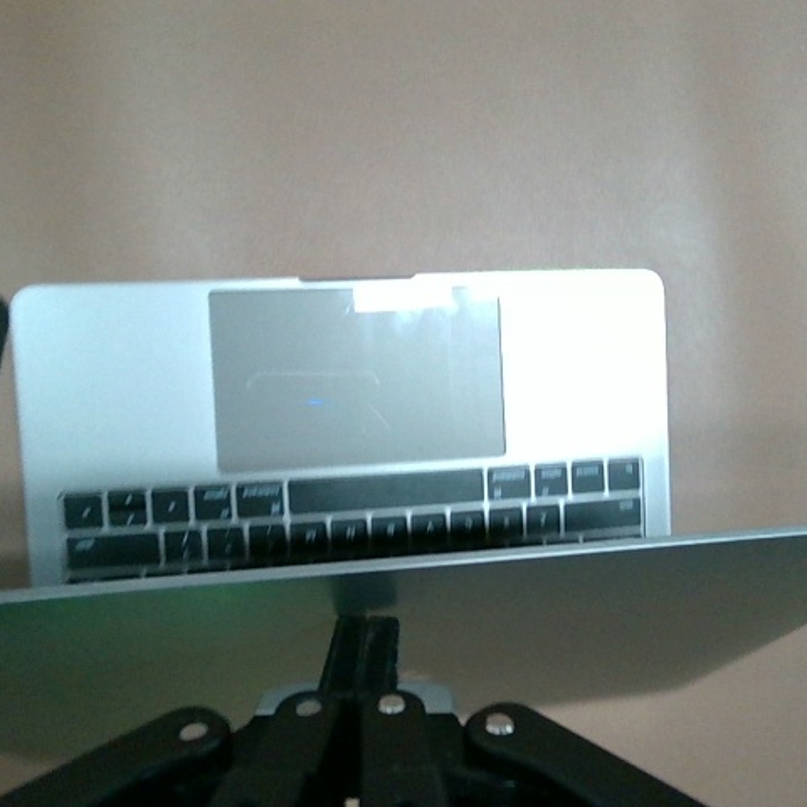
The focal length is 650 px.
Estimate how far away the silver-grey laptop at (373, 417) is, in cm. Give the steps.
Physical span ≈ 30.3 cm
Edge pixels: (21, 436), (665, 402)
Apparent span = √((665 - 21)² + (436 - 402)²) = 645 px
Depth = focal length · physical span / apparent span = 650 · 30.3 / 645 = 30.5 cm
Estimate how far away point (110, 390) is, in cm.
28.9
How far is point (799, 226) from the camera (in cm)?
34.0
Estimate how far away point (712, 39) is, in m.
0.331
